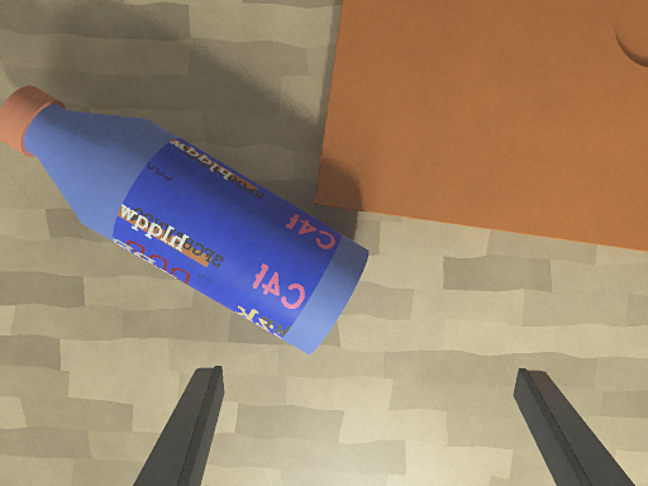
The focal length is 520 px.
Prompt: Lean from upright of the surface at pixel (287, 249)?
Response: Approx. 63 deg.

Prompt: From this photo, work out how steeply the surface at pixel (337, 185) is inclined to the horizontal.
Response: Approx. 0 deg.

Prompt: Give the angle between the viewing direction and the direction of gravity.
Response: Approx. 6 deg.

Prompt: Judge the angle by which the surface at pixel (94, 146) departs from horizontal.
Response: Approx. 32 deg.

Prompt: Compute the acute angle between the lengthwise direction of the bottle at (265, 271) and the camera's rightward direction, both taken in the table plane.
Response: Approx. 31 deg.

